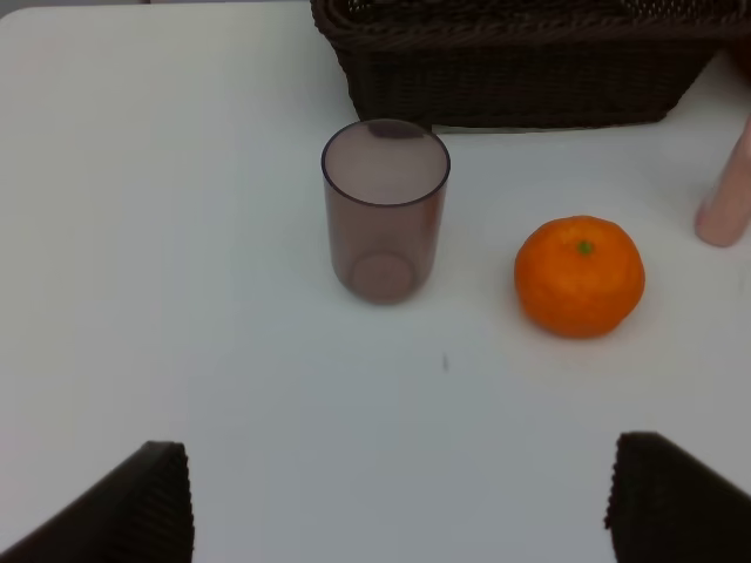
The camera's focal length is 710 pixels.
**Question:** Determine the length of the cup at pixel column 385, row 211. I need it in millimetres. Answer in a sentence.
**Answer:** The span of the cup at pixel column 385, row 211 along its longest direction is 111 mm.

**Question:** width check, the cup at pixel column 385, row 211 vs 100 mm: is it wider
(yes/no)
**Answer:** No.

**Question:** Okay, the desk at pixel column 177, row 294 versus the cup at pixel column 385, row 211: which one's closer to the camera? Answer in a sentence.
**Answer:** The desk at pixel column 177, row 294 and the cup at pixel column 385, row 211 differ in depth, and the closer of them is the cup.

